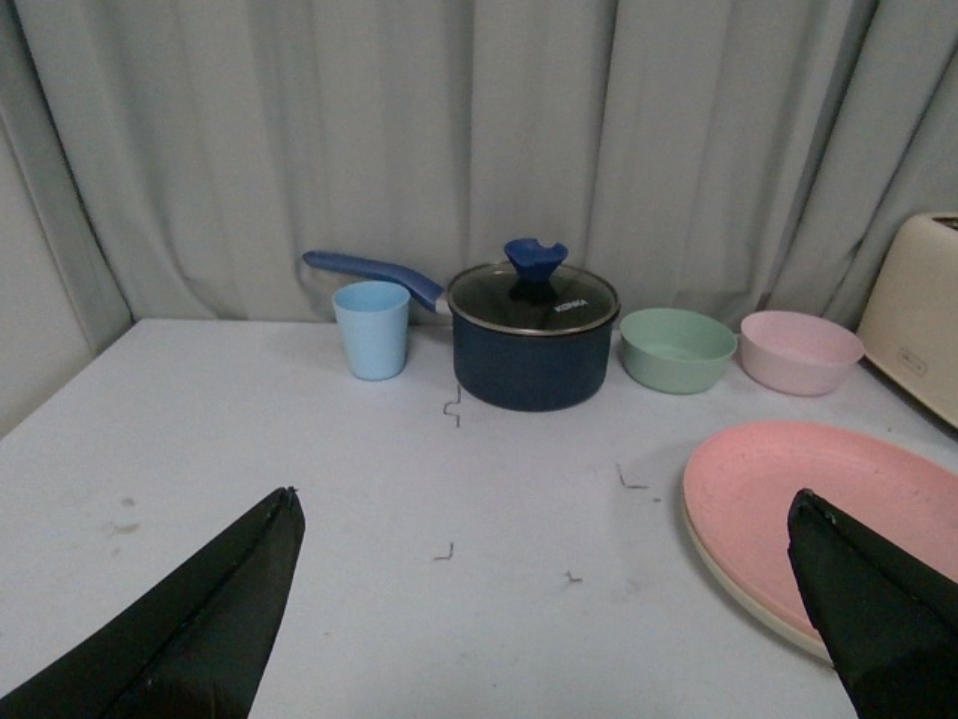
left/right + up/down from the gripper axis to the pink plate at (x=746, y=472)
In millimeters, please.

Shift 206 millimeters right and 242 millimeters down.

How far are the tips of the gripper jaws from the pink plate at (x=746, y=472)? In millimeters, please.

Close to 432 millimeters.

